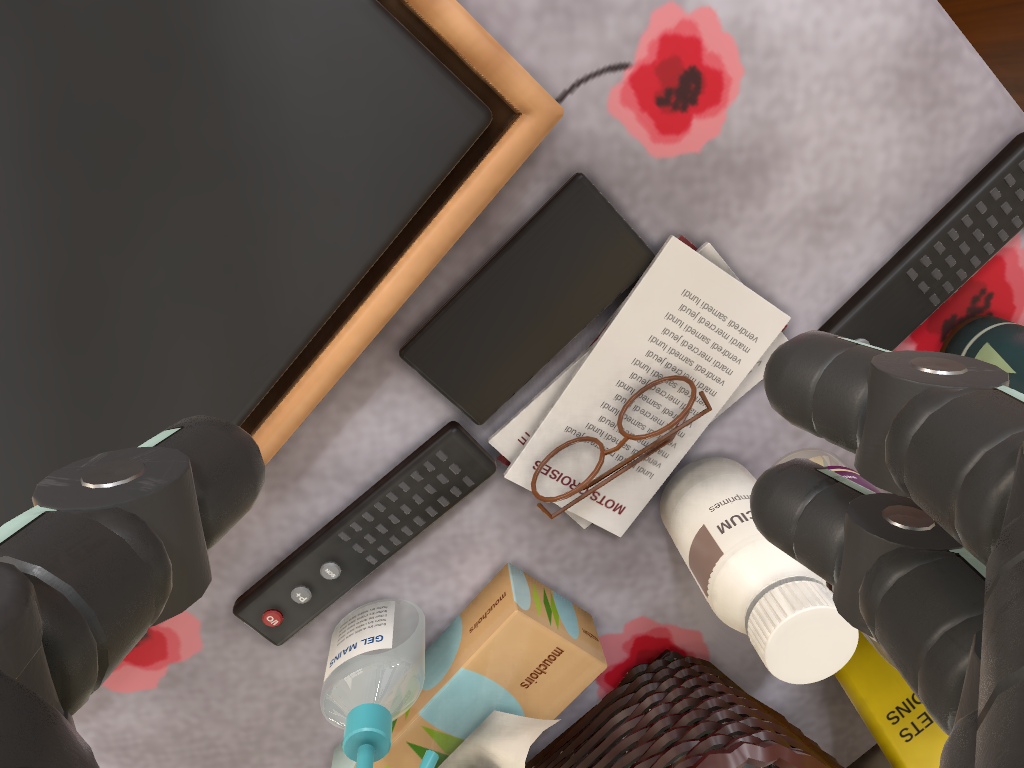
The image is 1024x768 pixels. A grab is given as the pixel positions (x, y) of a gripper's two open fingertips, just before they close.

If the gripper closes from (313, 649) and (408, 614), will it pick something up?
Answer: Yes

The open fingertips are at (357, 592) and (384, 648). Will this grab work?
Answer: Yes

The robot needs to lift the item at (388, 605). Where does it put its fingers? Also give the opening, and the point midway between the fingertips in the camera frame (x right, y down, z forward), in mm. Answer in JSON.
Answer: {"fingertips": [[354, 592], [365, 658]], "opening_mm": 58, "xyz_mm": [-106, 170, 486]}

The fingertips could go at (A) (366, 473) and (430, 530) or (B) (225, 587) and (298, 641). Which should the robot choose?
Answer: A

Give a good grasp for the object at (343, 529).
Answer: [[328, 501], [397, 561]]

